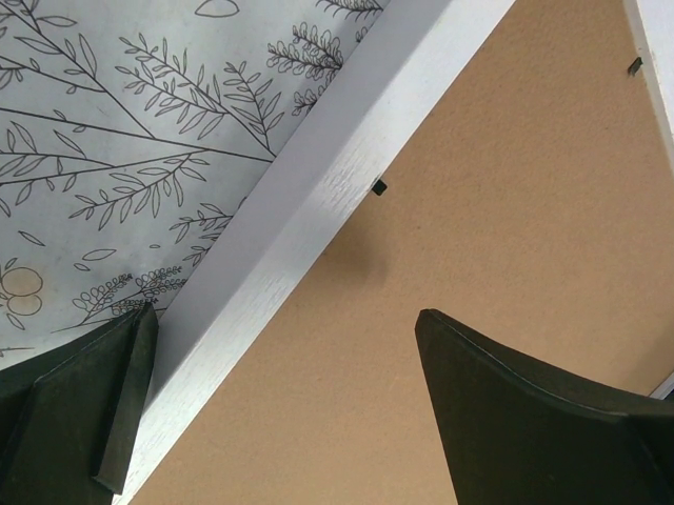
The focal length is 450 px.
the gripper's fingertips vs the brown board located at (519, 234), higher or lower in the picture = lower
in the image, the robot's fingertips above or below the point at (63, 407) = above
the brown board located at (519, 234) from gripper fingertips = 128 mm
